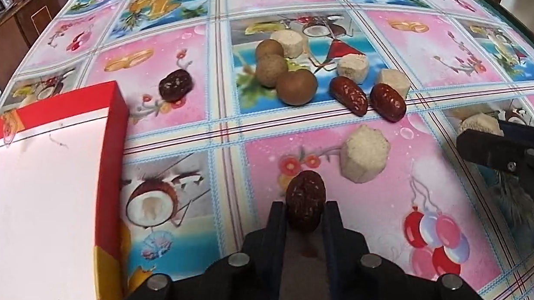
(1) Suppose a calibration error shifted a marker from the lone date located at column 176, row 85 to the dark red date located at column 305, row 200. In which direction is the shift, right or left?
Solution: right
(2) From the camera's view, which of the two is not the leftmost: the lone date located at column 176, row 85 or the chunk?
Solution: the chunk
(3) Which direction, left or right, is a sideways-moving arm going if it passes over the dark red date located at column 305, row 200 before the chunk?
Solution: right
(4) Which half of a mirrored copy of this photo contains the part of the red tray located at column 113, row 118, left or right?
Solution: right
